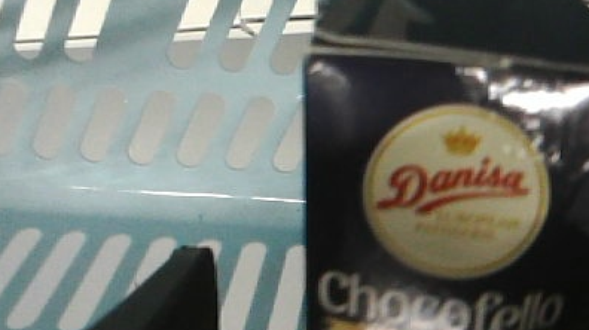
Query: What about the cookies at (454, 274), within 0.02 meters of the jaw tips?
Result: No
